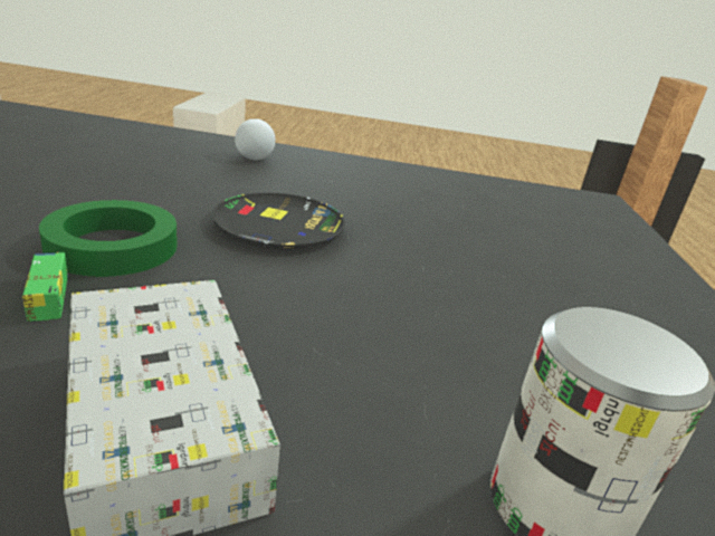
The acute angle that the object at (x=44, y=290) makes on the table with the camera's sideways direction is 69 degrees.
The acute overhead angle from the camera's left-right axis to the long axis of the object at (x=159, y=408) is 66 degrees.
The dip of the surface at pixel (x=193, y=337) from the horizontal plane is 0 degrees.
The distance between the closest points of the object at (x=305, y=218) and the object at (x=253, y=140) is 14 centimetres.
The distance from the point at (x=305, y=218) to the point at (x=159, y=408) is 37 centimetres.
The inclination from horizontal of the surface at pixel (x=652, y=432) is 90 degrees.
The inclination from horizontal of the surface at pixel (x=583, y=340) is 0 degrees.
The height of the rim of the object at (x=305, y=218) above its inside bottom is 1 centimetre.
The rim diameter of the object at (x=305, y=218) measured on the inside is 14 centimetres.
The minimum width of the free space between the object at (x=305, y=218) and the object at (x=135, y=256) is 4 centimetres.
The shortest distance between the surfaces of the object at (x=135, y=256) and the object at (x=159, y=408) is 10 centimetres.
